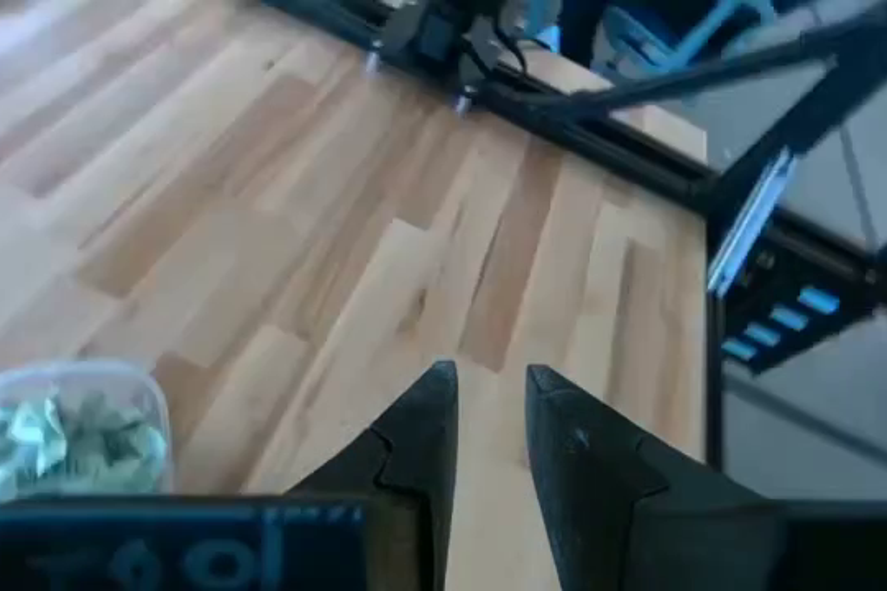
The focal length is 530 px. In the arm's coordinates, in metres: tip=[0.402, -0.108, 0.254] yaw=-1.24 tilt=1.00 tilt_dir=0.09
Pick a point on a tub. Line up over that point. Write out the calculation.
Tub: pixel (59, 447)
Where the gripper would land: (318, 572)
Error right in the picture ≈ -0.138 m
Error up in the picture ≈ 0.042 m
Picture right, in the arm's axes = (cos(yaw), sin(yaw)) = (cos(-1.24), sin(-1.24)) = (0.325, -0.946)
Picture up, in the arm's axes = (-sin(yaw), cos(yaw)) = (0.946, 0.325)
Move = error right × picture right + error up × picture up = -0.138 × (0.325, -0.946) + 0.042 × (0.946, 0.325) = (-0.005, 0.144) m
Target = tip + move = (0.402, -0.108) + (-0.005, 0.144) = (0.397, 0.036) m
Length of the move = √((-0.005)² + 0.144²) = 0.144 m
Lined up before the move (within 0.02 m)? 0.144 ≥ 0.02, so no
